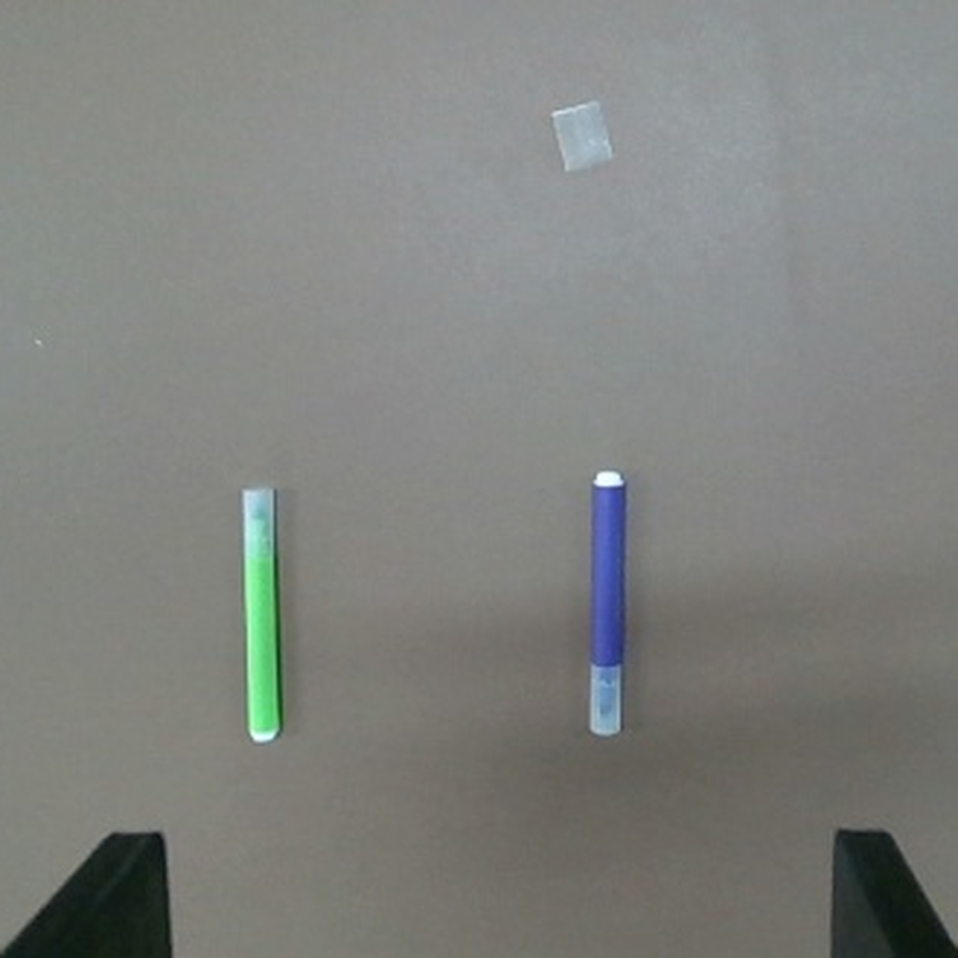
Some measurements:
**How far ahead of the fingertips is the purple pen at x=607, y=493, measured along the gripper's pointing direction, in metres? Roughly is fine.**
0.39 metres

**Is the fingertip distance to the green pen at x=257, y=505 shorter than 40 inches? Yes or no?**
yes

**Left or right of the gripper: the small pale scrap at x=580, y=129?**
right

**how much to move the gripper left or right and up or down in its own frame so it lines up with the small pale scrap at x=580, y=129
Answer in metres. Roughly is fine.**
right by 0.01 metres, up by 0.17 metres

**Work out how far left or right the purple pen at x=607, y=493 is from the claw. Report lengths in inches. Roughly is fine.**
1 inch to the right

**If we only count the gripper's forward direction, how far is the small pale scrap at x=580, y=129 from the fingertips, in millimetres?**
395 millimetres

